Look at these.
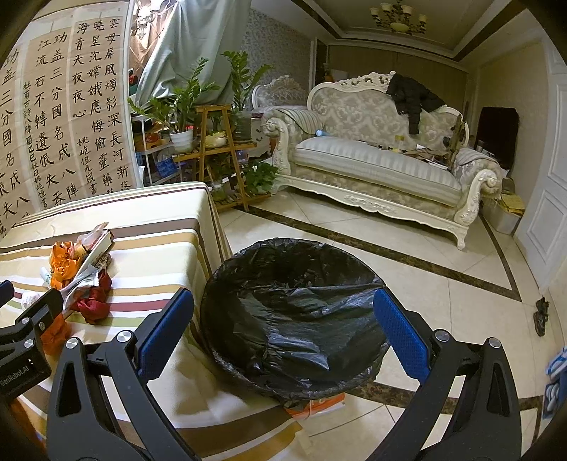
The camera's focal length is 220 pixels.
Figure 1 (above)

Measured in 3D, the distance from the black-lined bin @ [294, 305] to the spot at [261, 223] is 3.8 feet.
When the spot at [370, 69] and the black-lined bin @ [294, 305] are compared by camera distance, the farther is the spot at [370, 69].
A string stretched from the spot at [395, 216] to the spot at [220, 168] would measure 4.2 feet.
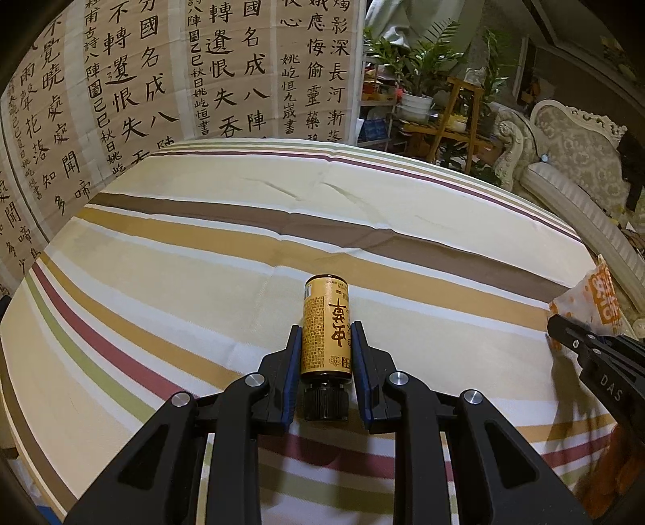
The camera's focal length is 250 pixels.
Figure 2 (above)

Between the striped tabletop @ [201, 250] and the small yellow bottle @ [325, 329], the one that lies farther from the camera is the striped tabletop.
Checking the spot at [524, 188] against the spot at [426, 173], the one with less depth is the spot at [426, 173].
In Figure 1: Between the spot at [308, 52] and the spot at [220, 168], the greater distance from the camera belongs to the spot at [308, 52].
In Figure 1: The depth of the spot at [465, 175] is 3.5 feet.
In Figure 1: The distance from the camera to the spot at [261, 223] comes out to 4.8 feet.
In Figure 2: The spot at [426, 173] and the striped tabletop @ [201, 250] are 0.9 feet apart.
